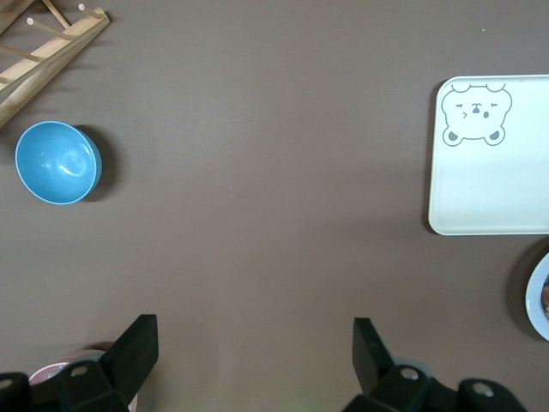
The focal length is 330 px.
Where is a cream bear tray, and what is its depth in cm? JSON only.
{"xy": [491, 146], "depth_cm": 56.2}
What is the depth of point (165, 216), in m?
0.602
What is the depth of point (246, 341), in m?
0.643
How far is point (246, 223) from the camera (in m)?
0.600
